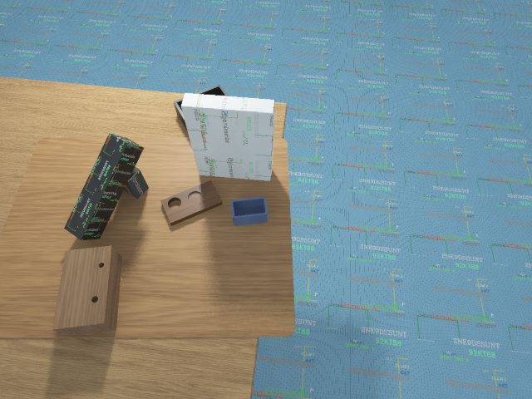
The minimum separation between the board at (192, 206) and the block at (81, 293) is 10.8 cm.
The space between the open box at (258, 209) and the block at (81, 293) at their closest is 22.2 cm.
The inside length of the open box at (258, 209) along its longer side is 6.2 cm.
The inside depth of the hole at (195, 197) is 0.3 cm.
